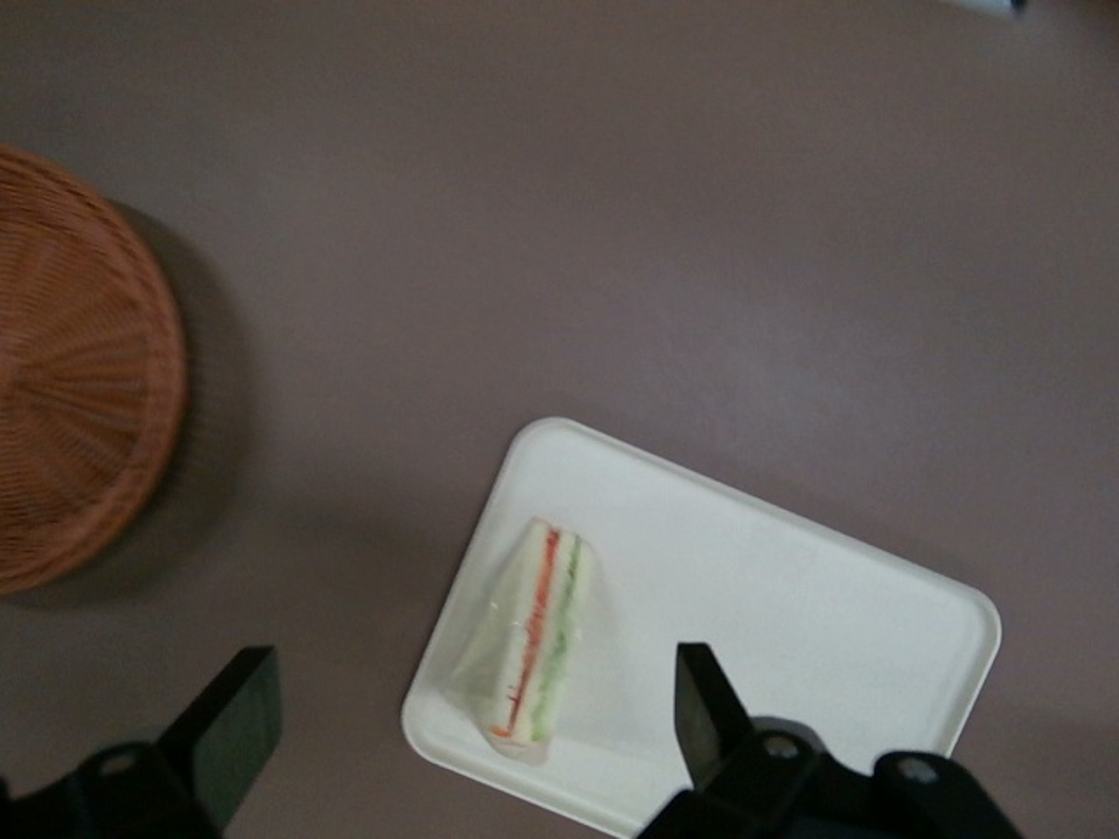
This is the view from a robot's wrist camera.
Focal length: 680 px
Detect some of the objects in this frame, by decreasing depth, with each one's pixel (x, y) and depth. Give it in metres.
1. white tray: [850, 640], 0.491 m
2. wrapped sandwich: [514, 666], 0.490 m
3. brown wicker basket: [93, 367], 0.474 m

